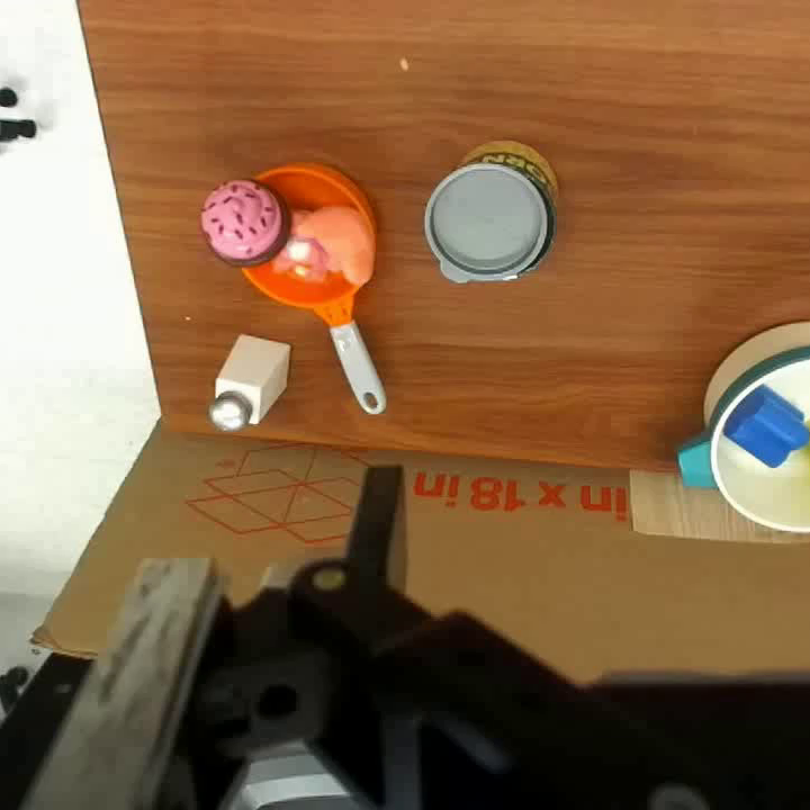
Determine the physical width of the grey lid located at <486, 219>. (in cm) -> 6.6
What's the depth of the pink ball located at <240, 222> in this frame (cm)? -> 44.4
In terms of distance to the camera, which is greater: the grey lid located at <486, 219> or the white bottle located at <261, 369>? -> white bottle
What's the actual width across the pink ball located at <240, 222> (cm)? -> 4.7
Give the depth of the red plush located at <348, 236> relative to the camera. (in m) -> 0.471
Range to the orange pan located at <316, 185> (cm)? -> 48.3
